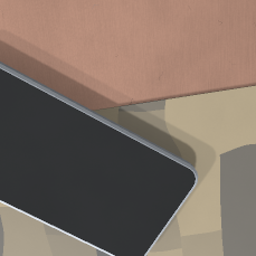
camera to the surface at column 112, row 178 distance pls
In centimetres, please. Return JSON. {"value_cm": 27.1}
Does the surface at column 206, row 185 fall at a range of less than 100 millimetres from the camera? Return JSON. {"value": false}
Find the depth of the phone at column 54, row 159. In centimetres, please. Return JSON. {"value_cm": 26.1}
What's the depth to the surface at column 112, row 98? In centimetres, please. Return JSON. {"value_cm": 26.6}
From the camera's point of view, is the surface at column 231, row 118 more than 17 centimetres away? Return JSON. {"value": true}
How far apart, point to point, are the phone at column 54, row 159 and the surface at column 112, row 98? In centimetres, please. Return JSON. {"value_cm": 4.7}
